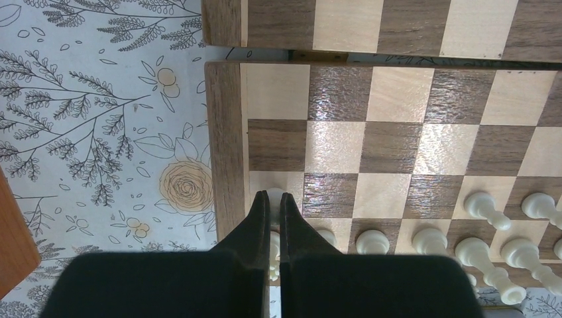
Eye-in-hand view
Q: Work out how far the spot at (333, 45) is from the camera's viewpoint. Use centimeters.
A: 13.4 cm or so.
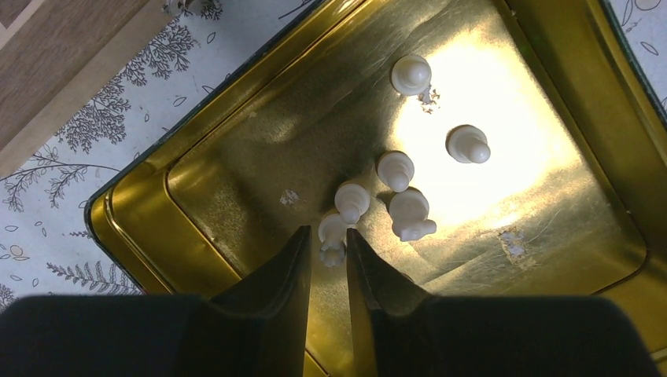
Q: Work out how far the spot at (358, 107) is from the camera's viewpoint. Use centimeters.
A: 14.7 cm or so.
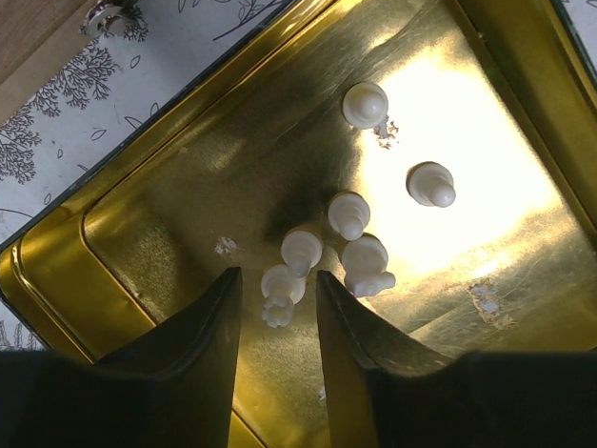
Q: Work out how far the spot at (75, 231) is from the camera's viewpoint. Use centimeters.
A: 16.4 cm or so.
